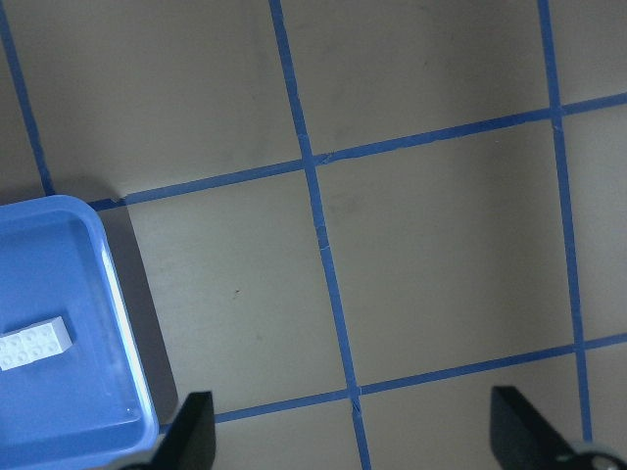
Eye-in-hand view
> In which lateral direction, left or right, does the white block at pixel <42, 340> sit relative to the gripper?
left
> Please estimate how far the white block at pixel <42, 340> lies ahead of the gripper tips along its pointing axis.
26.4 centimetres
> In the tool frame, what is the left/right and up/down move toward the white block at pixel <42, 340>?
left: 27.2 centimetres; down: 7.2 centimetres
